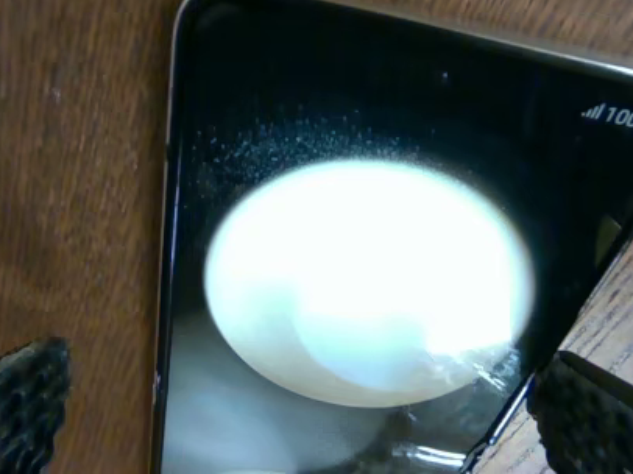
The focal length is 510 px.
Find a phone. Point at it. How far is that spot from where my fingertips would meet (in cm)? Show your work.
Where the fingertips would meet: at (306, 373), depth ≈ 9.5 cm
Phone: at (423, 167), depth ≈ 7.6 cm
Ahead = object depth − fingertip depth = 7.6 − 9.5 = -1.9 cm
Right of the fingertips ≈ 1.8 cm
Down from the fingertips ≈ -3.8 cm
Total distance = √(ahead² + right² + down²) = √((-1.9)² + 1.8² + (-3.8)²) = 4.6 cm
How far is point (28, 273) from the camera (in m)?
0.105
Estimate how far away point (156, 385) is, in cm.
10.9
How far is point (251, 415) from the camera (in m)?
0.110
